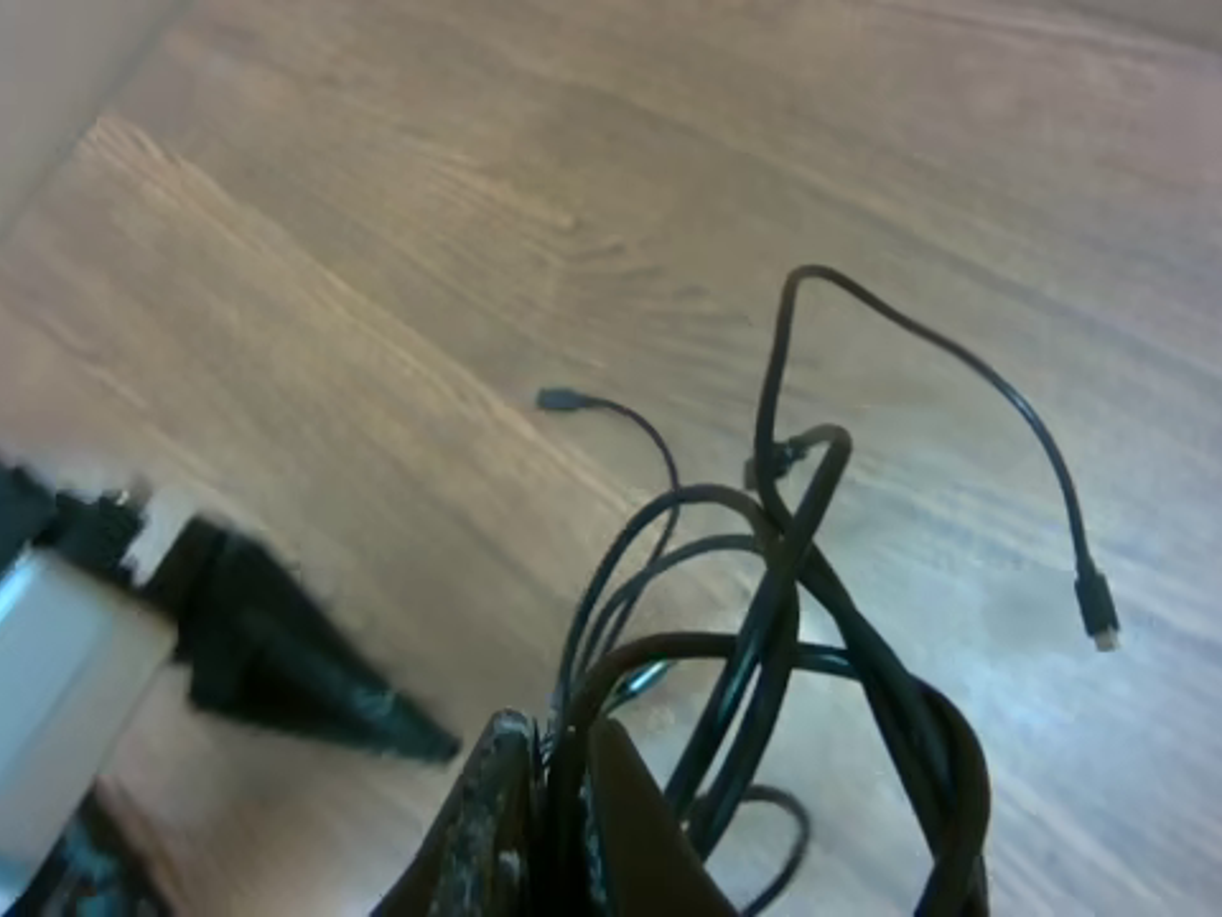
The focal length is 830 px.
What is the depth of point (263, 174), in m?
0.638
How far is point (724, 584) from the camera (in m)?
0.442
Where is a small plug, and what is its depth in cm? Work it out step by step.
Position in the image: (1098, 607)
Edge pixels: (1086, 566), (1109, 650)
Size in the image = √((1109 − 1086)² + (650 − 566)²) = 87 px
Actual size ≈ 3.9 cm
Distance from the camera = focal length × actual size ÷ size in the image = 830 × 3.9 ÷ 87 = 37.2 cm
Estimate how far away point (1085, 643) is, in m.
0.382
